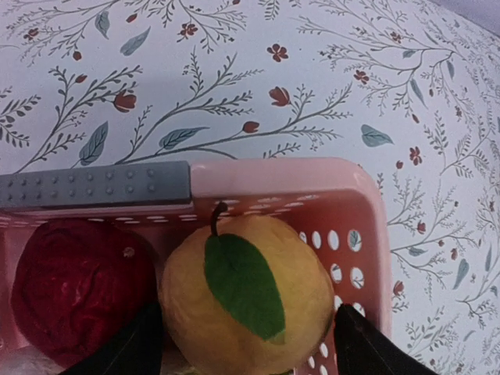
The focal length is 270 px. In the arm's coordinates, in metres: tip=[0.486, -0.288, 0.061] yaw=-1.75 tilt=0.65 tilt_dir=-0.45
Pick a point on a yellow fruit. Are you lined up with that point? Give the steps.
Yellow fruit: at (187, 305)
Where the gripper would land, going straight down: (248, 318)
Gap right in the picture ~ -0.022 m
Gap up in the picture ~ 0.009 m
Picture right, in the arm's axes = (cos(yaw), sin(yaw)) = (cos(-1.75), sin(-1.75)) = (-0.178, -0.984)
Picture up, in the arm's axes = (-sin(yaw), cos(yaw)) = (0.984, -0.178)
Move = gap right * picture right + gap up * picture up = -0.022 * (-0.178, -0.984) + 0.009 * (0.984, -0.178) = (0.013, 0.020) m
Target = tip + move = (0.486, -0.288) + (0.013, 0.020) = (0.499, -0.268) m
Distance to move = sqrt(0.013**2 + 0.020**2) = 0.024 m
Lined up (within 0.02 m)? 0.024 >= 0.02, so no
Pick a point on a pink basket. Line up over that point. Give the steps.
Pink basket: at (355, 195)
Where the gripper would land, going straight down: (248, 318)
Gap right in the picture ~ 0.033 m
Gap up in the picture ~ 0.046 m
Picture right, in the arm's axes = (cos(yaw), sin(yaw)) = (cos(-1.75), sin(-1.75)) = (-0.178, -0.984)
Picture up, in the arm's axes = (-sin(yaw), cos(yaw)) = (0.984, -0.178)
Move = gap right * picture right + gap up * picture up = 0.033 * (-0.178, -0.984) + 0.046 * (0.984, -0.178) = (0.039, -0.041) m
Target = tip + move = (0.486, -0.288) + (0.039, -0.041) = (0.525, -0.329) m
Distance to move = sqrt(0.039**2 + (-0.041)**2) = 0.057 m
Lined up before the move (within 0.02 m)? 0.057 >= 0.02, so no
